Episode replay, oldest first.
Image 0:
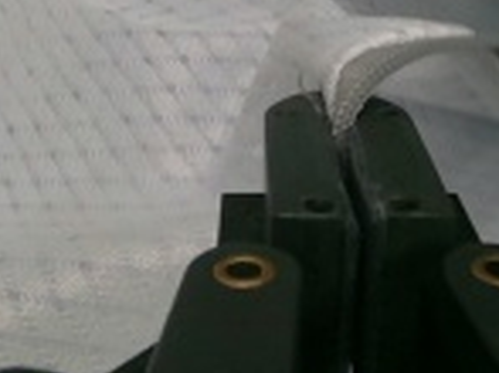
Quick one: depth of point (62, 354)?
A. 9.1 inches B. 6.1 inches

B. 6.1 inches

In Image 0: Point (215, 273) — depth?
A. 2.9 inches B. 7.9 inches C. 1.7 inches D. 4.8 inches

A. 2.9 inches

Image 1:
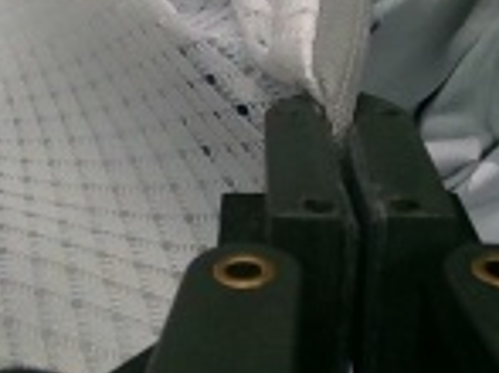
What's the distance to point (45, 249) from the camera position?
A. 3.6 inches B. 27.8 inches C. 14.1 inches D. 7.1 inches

D. 7.1 inches

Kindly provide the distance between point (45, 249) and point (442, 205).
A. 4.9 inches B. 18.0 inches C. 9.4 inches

A. 4.9 inches

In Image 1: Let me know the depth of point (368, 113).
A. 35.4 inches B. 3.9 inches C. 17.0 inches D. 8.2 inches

B. 3.9 inches

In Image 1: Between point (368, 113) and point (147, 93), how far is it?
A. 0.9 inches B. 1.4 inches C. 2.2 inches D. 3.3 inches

D. 3.3 inches

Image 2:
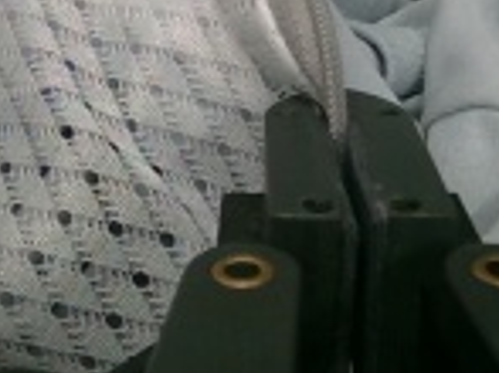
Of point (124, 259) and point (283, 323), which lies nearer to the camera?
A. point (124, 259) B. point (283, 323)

B. point (283, 323)

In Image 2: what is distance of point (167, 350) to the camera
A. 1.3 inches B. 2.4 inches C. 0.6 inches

B. 2.4 inches

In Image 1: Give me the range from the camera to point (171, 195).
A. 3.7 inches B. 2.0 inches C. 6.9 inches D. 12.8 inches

C. 6.9 inches

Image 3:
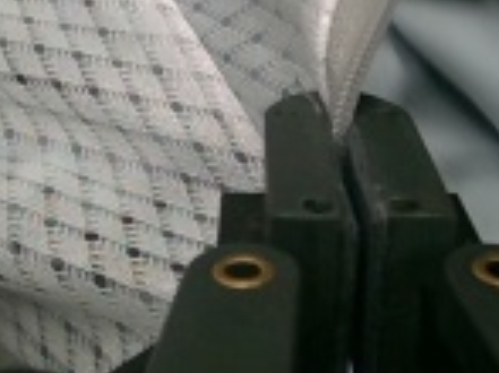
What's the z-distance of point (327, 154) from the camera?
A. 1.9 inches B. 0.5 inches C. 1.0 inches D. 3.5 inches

D. 3.5 inches

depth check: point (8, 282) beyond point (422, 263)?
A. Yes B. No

A. Yes

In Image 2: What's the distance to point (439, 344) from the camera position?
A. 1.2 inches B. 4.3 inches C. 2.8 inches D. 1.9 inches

C. 2.8 inches

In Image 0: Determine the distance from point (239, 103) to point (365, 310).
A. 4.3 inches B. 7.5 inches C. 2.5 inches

A. 4.3 inches

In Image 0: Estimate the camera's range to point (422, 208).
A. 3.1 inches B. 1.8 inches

A. 3.1 inches

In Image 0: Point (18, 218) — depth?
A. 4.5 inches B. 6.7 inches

B. 6.7 inches

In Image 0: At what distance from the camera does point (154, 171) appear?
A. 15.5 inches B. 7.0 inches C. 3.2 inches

B. 7.0 inches

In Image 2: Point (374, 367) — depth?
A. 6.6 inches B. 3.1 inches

B. 3.1 inches

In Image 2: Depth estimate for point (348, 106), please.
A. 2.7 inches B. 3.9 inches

B. 3.9 inches

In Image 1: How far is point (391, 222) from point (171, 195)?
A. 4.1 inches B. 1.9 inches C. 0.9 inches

A. 4.1 inches

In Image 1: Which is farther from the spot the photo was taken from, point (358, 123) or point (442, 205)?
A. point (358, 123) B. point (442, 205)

A. point (358, 123)

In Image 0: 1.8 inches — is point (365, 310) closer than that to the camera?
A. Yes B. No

B. No

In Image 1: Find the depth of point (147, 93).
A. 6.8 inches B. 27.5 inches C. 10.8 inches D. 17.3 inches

A. 6.8 inches

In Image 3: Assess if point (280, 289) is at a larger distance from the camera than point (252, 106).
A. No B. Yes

A. No

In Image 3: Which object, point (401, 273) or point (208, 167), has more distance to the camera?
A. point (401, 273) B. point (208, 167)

B. point (208, 167)

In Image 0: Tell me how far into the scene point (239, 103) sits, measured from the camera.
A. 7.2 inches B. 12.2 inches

A. 7.2 inches

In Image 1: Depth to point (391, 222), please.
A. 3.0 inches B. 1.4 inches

A. 3.0 inches

